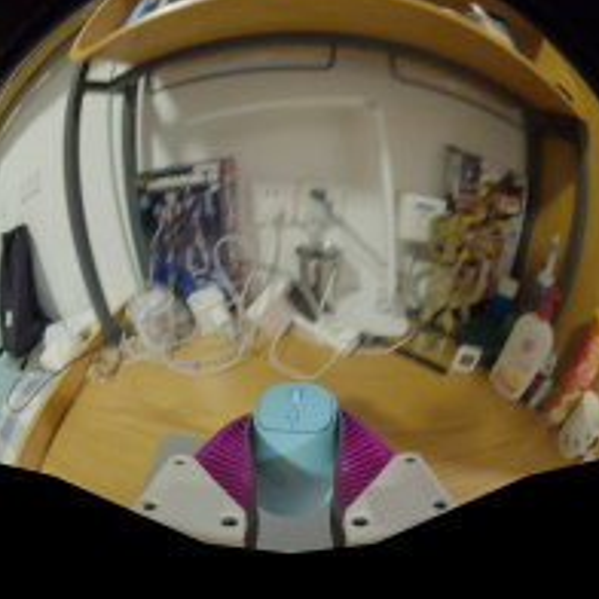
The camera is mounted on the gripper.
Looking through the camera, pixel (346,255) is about 21.5 in away.
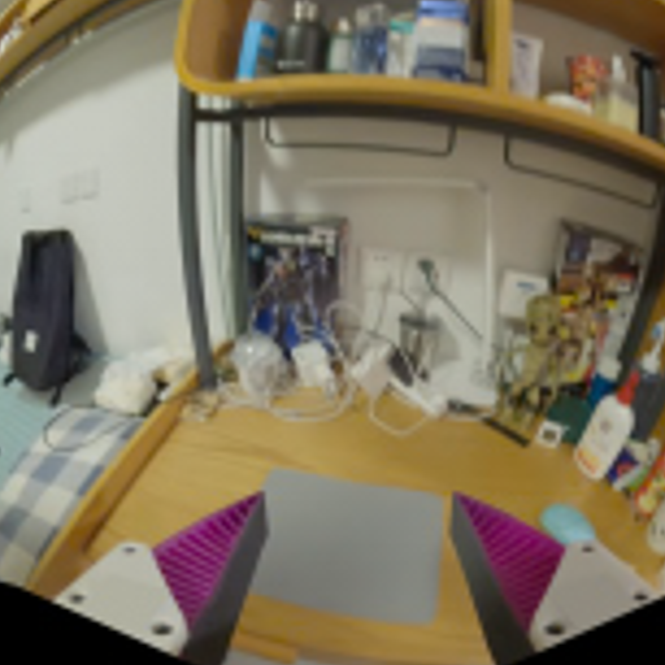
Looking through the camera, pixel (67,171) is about 33.0 in away.
